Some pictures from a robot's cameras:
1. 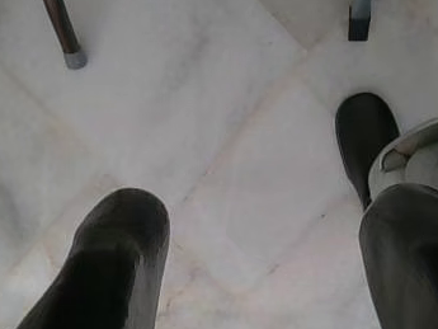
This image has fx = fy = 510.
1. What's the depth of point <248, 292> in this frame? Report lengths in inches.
25.8
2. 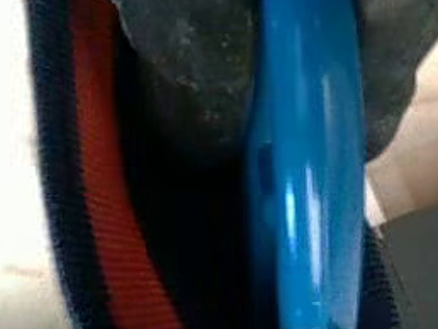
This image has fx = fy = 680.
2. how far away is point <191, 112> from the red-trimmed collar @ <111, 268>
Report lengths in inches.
0.8
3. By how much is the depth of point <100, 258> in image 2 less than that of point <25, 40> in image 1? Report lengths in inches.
22.6
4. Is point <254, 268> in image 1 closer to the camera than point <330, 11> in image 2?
no
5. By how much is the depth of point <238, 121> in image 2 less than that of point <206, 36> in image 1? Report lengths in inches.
21.5
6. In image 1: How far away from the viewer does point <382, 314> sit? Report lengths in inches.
3.6
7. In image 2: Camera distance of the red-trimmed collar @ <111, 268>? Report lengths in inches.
3.0
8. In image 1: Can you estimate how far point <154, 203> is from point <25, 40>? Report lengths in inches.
24.4
